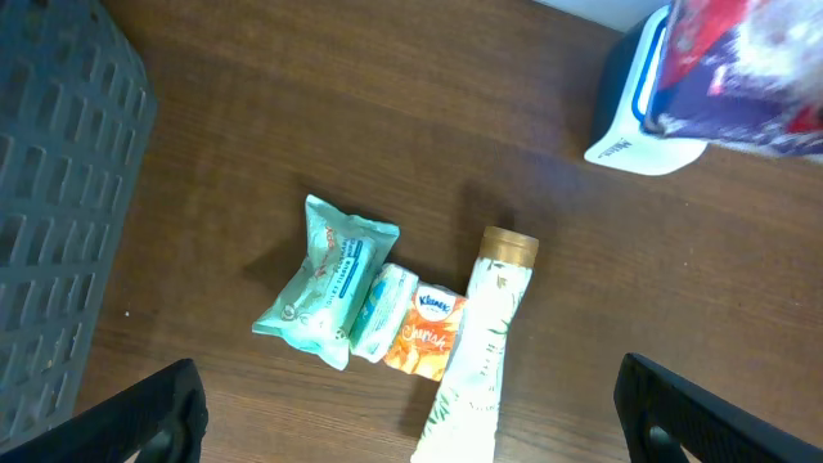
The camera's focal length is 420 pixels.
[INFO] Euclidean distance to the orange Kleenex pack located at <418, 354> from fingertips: 25.9 centimetres
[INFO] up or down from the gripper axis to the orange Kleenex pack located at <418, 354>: down
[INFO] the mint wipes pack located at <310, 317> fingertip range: 23.9 centimetres
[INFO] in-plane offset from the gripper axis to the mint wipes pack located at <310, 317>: 7.8 centimetres left / 12.7 centimetres down
